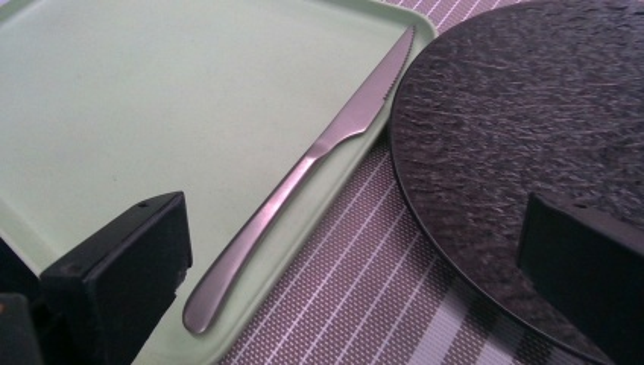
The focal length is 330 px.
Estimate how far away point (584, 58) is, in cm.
19.0
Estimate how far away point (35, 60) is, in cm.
28.4
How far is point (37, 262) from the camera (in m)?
0.18
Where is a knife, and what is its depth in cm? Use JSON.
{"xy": [304, 166], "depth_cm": 19.2}
